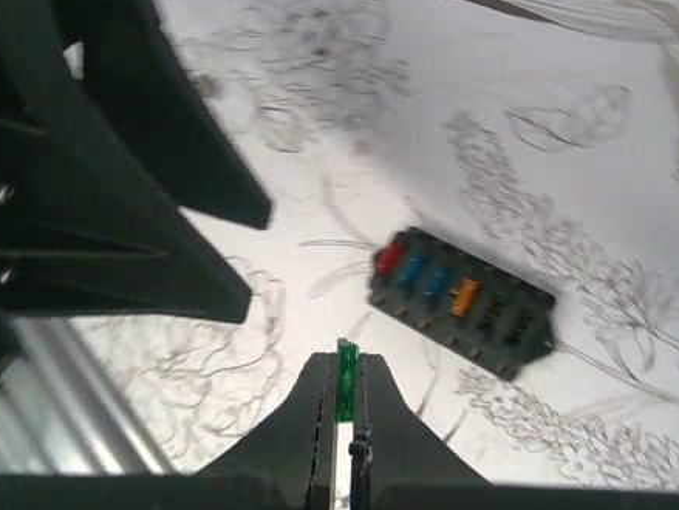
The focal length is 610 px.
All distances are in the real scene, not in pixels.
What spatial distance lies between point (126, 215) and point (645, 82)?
0.29 meters

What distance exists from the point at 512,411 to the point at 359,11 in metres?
0.27

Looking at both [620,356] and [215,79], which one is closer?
[620,356]

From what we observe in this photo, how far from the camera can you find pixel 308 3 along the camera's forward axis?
42.6 cm

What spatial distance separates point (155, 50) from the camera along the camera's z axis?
0.21 m

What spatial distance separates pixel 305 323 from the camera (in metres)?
0.37

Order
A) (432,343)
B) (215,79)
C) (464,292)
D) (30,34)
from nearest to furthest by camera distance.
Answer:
(30,34), (464,292), (432,343), (215,79)

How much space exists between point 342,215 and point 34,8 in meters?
0.25

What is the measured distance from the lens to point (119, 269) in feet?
0.63

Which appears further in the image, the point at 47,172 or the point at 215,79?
the point at 215,79

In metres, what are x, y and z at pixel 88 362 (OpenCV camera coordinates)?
(-0.174, 0.075, 0.421)

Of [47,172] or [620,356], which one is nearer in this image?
[47,172]

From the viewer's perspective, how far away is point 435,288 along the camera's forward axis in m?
0.31

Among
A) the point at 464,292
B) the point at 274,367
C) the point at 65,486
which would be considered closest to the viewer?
the point at 65,486

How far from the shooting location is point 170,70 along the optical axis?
0.22m

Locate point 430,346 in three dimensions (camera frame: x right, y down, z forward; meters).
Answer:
(0.052, 0.052, 0.342)

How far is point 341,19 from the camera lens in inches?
16.30

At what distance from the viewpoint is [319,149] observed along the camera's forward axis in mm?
397

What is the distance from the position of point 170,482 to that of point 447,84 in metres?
0.37

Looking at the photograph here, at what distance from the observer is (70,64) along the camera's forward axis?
15.7 centimetres

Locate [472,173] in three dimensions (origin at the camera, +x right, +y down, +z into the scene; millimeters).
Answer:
(78, -47, 358)

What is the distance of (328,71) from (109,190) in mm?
264

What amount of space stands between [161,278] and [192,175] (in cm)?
5.9
